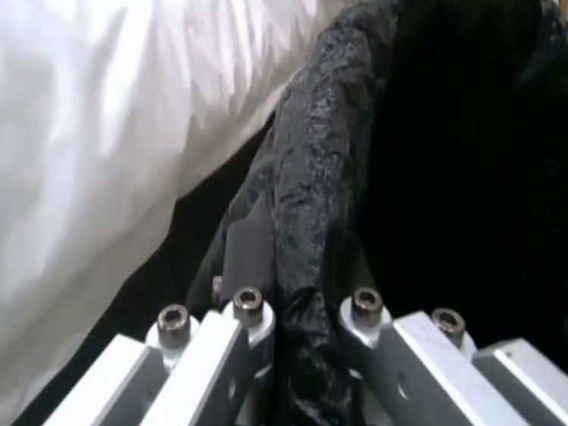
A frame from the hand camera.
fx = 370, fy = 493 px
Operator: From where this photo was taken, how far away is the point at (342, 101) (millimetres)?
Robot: Around 120 millimetres
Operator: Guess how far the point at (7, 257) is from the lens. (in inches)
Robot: Around 8.1 inches
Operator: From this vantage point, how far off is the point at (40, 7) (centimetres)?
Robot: Around 23.6 centimetres
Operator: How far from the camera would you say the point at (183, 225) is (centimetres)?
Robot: Around 41.6 centimetres
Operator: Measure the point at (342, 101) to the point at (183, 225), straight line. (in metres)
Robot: Around 0.328 metres
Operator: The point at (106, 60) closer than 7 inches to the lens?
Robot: No
